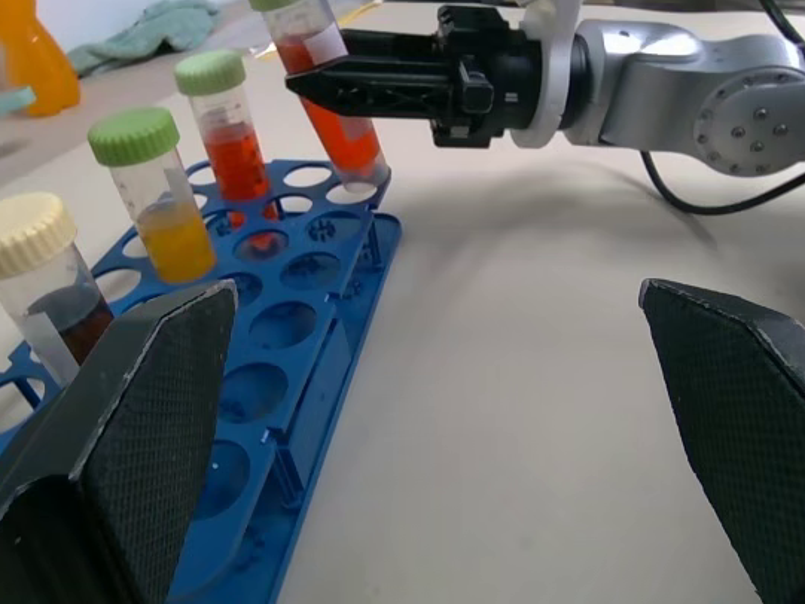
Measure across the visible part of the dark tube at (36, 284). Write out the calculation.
Physical size: about 2.9 cm
Edge pixels: (5, 311), (78, 250)
Size in pixels = sqrt((78 - 5)^2 + (311 - 250)^2) = 95 px
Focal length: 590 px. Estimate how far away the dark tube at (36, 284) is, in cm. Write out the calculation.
Distance from the camera = focal length * physical size / size in pixels = 590 * 2.9 / 95 = 18.0 cm
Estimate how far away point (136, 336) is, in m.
0.071
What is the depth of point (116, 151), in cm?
22.6
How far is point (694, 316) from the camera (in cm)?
8.5
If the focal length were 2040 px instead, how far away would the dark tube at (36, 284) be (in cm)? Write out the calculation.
Distance from the camera = focal length * physical size / size in pixels = 2040 * 2.9 / 95 = 62.3 cm
